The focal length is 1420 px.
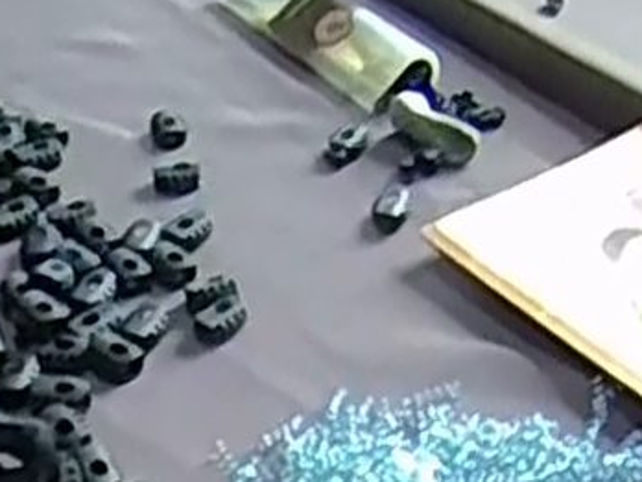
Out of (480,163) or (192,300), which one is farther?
(480,163)

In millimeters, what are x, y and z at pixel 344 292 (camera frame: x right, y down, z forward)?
(10, 22, 608)

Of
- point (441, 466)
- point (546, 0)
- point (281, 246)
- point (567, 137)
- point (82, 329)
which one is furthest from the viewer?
point (546, 0)

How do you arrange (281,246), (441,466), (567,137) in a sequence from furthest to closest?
(567,137) > (281,246) > (441,466)

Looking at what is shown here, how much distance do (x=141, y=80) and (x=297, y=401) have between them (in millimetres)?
260

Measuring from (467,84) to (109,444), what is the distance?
0.304 meters

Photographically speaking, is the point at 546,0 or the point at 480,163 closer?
the point at 480,163

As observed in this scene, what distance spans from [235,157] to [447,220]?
0.112 m

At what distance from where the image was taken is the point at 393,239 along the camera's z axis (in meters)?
0.641

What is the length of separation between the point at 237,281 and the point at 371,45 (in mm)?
205

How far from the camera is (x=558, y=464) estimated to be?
49.6 cm

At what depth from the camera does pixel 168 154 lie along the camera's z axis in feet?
2.281

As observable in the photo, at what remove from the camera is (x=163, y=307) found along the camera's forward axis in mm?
590

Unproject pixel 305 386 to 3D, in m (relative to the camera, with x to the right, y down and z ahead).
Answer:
(-0.006, 0.056, 0.553)

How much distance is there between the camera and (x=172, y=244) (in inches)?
24.57

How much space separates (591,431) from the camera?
526 mm

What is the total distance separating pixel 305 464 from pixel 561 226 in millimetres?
194

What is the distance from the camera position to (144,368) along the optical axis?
1.854 ft

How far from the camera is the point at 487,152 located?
699mm

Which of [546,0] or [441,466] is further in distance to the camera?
[546,0]

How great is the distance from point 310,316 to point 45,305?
0.106 metres

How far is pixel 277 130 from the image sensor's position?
719 mm

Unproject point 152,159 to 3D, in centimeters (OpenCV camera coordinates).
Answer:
(-8.0, -3.9, 69.2)
